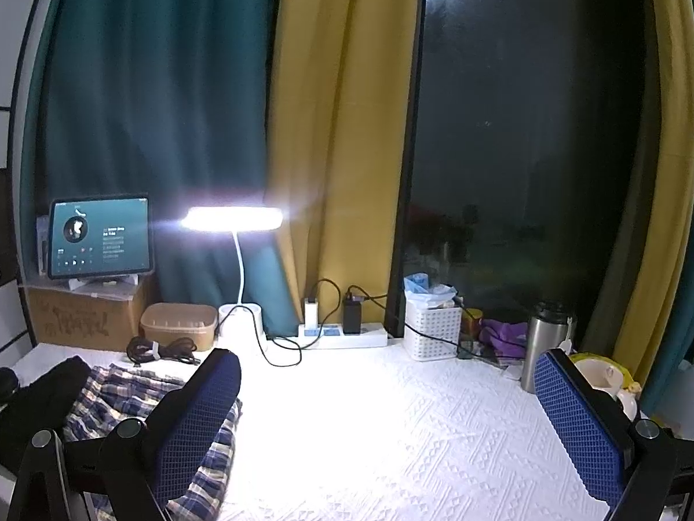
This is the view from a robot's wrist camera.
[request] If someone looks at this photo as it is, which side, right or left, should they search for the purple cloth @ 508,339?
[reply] right
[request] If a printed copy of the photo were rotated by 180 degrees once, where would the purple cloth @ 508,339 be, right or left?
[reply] left
